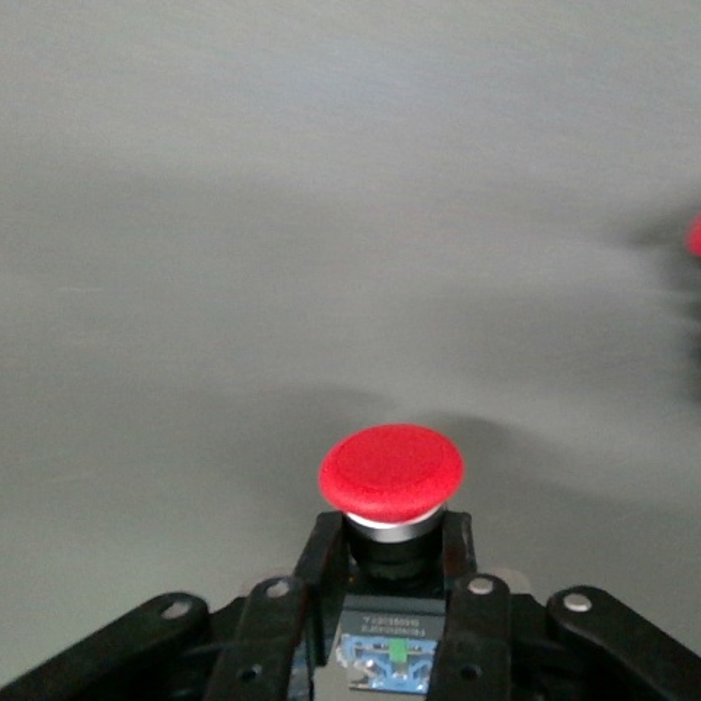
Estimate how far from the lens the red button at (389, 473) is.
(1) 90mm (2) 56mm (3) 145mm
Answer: 3
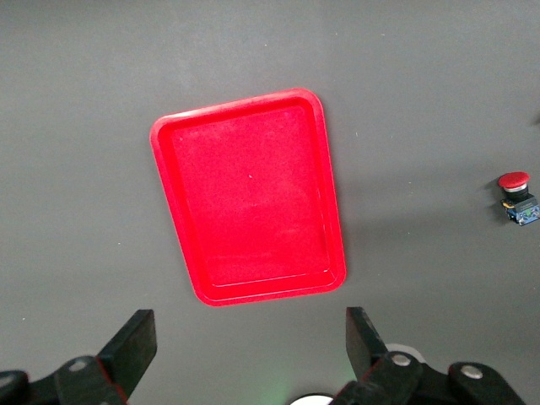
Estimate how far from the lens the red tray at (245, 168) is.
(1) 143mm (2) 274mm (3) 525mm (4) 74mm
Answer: 3
